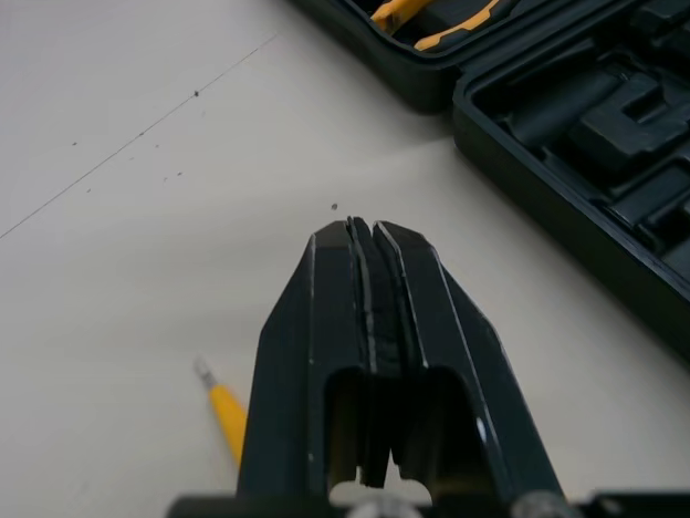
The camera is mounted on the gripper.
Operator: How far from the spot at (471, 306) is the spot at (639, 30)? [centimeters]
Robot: ~21.9 centimeters
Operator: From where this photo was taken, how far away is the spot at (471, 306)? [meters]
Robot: ~0.067 meters
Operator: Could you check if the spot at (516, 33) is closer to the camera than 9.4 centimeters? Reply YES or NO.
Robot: NO
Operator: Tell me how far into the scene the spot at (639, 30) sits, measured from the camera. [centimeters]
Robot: ~20.6 centimeters
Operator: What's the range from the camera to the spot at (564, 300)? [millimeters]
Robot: ~155 millimeters
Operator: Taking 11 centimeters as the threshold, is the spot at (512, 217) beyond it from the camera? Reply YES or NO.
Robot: YES
